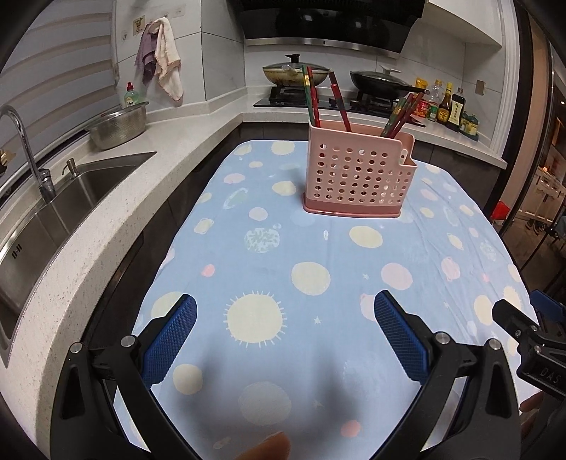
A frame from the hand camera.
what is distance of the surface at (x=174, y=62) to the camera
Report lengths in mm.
About 551 millimetres from the camera.
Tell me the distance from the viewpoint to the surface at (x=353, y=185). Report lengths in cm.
Roughly 32.6 centimetres from the viewpoint.
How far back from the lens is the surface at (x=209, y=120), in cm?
Somewhere near 64.5 centimetres.
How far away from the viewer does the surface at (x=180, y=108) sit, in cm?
I'd say 70.6 centimetres.
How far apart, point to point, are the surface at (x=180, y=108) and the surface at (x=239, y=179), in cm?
I'd say 56.4 centimetres.
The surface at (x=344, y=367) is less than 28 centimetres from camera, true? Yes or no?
Yes
